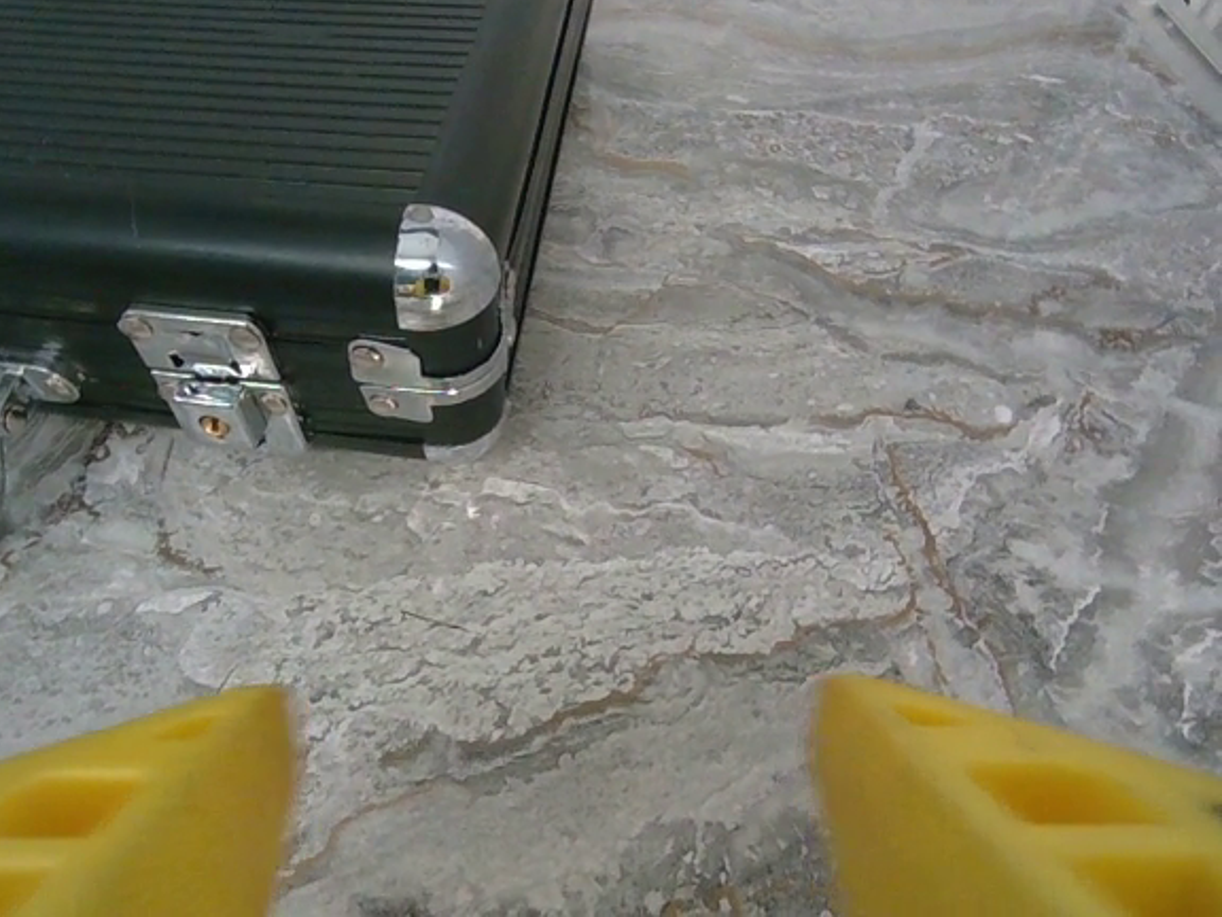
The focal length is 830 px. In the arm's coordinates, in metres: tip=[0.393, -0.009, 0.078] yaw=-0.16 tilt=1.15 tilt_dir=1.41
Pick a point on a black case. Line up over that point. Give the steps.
Black case: pixel (183, 90)
Where the gripper would land: (557, 848)
Gap right in the picture: about -0.070 m
Gap up in the picture: about 0.122 m
Picture right, in the arm's axes = (cos(yaw), sin(yaw)) = (cos(-0.16), sin(-0.16)) = (0.987, -0.159)
Picture up, in the arm's axes = (-sin(yaw), cos(yaw)) = (0.159, 0.987)
Move = gap right * picture right + gap up * picture up = -0.070 * (0.987, -0.159) + 0.122 * (0.159, 0.987) = (-0.050, 0.132) m
New position = tip + move = (0.393, -0.009) + (-0.050, 0.132) = (0.343, 0.123) m
Length of the move = sqrt((-0.050)^2 + 0.132^2) = 0.141 m
Lined up to begin with (within 0.02 m)? 0.141 >= 0.02, so no
